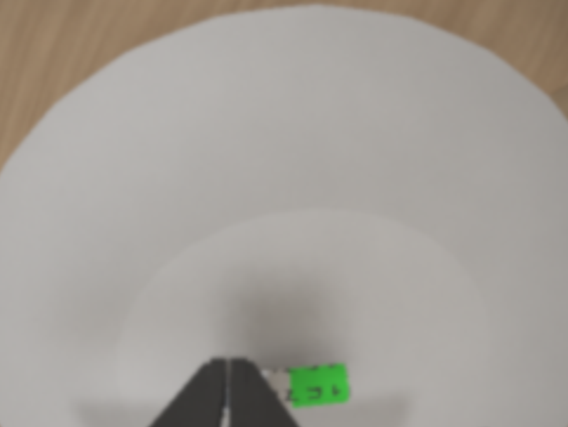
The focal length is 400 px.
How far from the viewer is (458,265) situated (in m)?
0.128

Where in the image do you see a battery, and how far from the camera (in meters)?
[307,385], 0.125 meters

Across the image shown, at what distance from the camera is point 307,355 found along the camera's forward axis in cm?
13.6

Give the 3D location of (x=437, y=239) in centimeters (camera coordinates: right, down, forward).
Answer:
(5.0, 0.7, 12.4)

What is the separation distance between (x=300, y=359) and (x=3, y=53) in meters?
0.147

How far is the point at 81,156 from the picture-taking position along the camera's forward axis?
96 mm

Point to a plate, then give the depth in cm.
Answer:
[300, 241], 12.2 cm

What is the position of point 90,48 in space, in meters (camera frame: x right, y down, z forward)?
(-0.056, -0.051, 0.105)

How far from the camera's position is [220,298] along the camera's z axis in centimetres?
12.7

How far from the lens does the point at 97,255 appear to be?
0.113 m

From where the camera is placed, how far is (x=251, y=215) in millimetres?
118

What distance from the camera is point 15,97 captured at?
0.351 feet

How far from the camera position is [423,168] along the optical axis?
11.1cm
